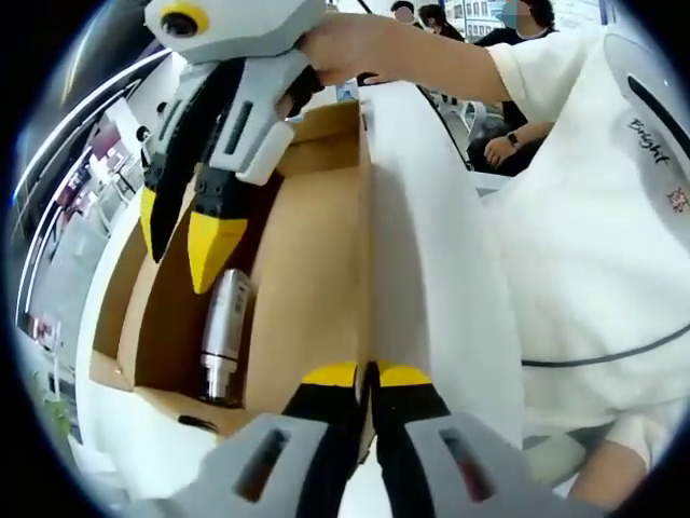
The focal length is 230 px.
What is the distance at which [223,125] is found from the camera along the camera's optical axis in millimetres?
79

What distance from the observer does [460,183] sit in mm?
244

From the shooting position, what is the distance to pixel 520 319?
156 mm

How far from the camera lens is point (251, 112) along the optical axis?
79 mm

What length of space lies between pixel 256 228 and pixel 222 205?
187 mm

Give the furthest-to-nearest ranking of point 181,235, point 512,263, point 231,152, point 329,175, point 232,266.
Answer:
point 329,175 > point 232,266 > point 512,263 > point 181,235 > point 231,152

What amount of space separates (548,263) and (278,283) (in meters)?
0.255

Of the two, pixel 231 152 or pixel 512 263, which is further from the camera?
pixel 512 263

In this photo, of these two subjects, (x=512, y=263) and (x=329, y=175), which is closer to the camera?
(x=512, y=263)

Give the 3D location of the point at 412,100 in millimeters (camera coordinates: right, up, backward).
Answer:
(114, 359, -404)

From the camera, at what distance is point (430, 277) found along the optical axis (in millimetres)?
191

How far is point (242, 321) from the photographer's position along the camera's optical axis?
0.194m

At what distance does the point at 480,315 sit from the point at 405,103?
17.91 inches

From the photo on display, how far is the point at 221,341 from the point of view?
0.164 m

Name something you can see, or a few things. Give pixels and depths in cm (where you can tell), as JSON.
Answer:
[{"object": "open cardboard shoe box", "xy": [135, 312]}, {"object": "silver metal bottle", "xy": [223, 329], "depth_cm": 16.9}, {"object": "white shirt", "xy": [582, 237]}]

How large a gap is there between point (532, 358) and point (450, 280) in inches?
4.03

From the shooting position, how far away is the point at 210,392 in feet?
0.462

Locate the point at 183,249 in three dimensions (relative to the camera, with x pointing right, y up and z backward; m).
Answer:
(-0.160, 0.012, -0.160)
